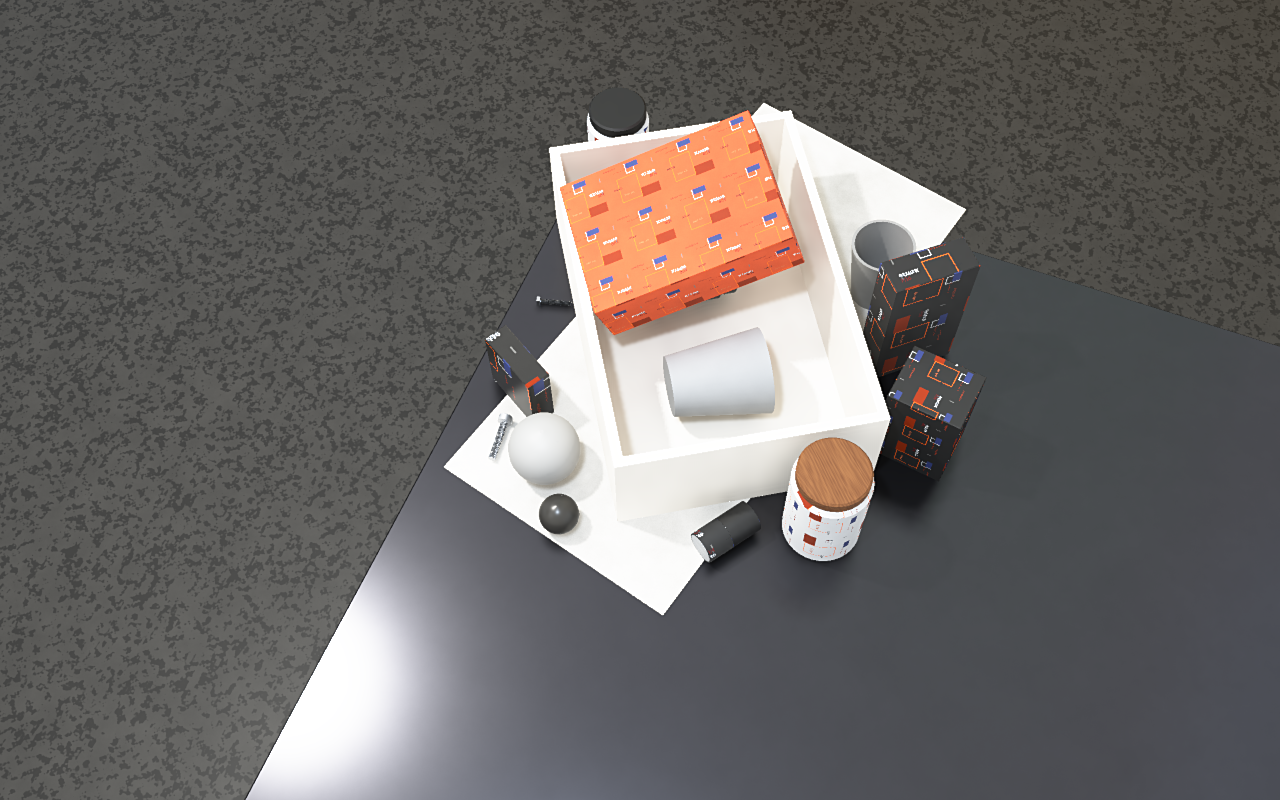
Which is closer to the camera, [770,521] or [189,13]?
[770,521]

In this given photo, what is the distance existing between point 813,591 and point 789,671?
84mm

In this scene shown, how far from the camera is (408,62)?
2.622 metres

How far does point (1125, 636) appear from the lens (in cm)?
127.1

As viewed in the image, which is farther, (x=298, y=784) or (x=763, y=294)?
(x=763, y=294)

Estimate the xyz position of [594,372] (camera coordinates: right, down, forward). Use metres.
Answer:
(-0.043, -0.026, 1.283)

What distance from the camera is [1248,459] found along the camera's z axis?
1.361m

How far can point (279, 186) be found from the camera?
2.476m

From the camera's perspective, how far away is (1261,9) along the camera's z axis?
105.06 inches

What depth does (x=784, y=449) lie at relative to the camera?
126.2 cm

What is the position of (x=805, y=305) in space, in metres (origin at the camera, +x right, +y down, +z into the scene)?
(0.178, -0.102, 1.451)

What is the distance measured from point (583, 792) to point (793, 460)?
362 millimetres

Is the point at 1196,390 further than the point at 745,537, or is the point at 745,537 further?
the point at 1196,390

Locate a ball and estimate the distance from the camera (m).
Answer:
(558, 514), 1.295 m

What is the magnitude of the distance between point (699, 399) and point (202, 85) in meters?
1.673

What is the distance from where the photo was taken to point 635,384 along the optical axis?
1.405 meters

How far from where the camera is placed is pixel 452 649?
1271 millimetres

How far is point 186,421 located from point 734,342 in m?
1.241
